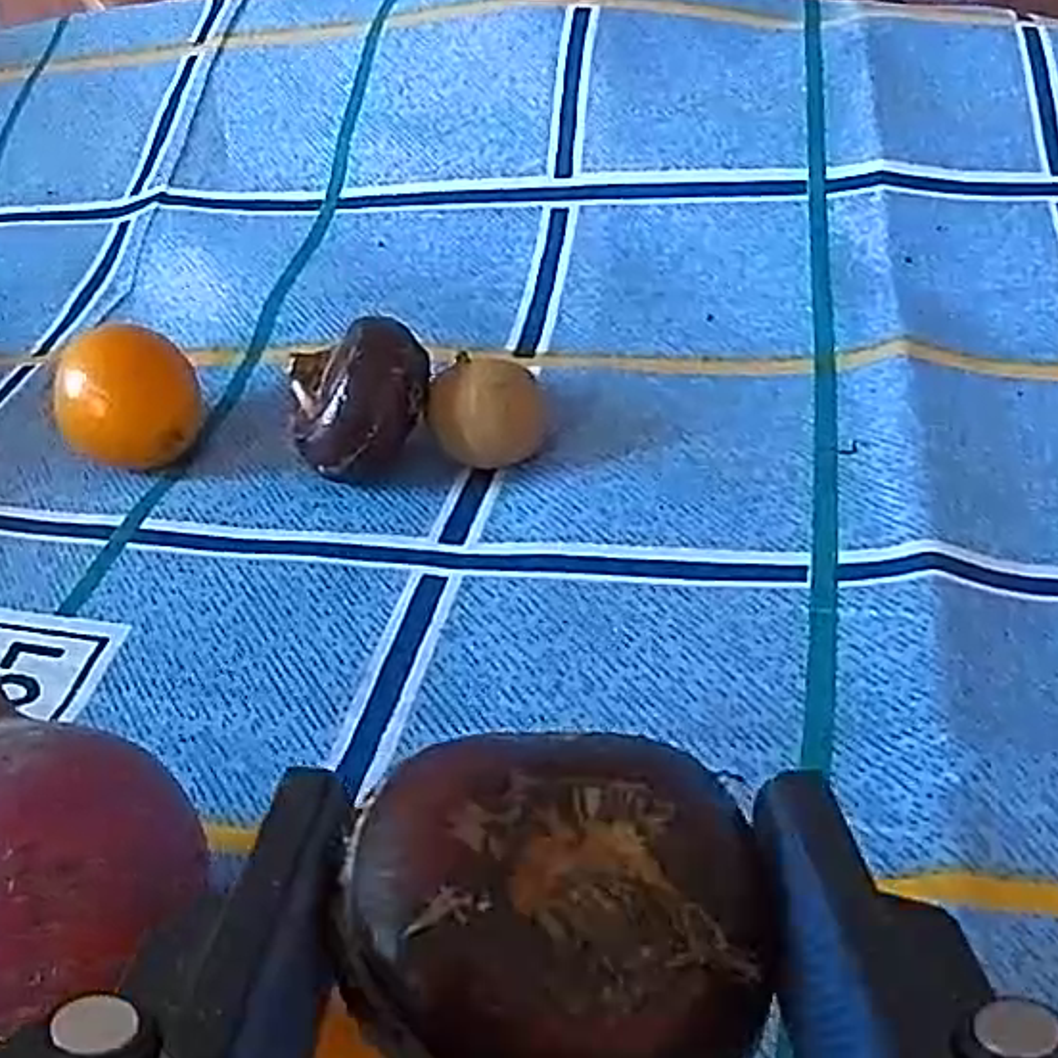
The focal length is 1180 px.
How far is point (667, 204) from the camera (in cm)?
34.9
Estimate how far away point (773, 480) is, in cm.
25.9
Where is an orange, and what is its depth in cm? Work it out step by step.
Pixel: (121, 384)
Edge pixels: (114, 465), (142, 326)
Size in pixels = √((142 - 114)² + (465 - 326)²) = 142 px
Real size ≈ 3.5 cm
Distance = focal length × real size / size in pixels = 1180 × 3.5 / 142 = 29.1 cm
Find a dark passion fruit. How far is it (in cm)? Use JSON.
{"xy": [556, 913], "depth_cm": 9.6}
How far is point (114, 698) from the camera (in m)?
0.219
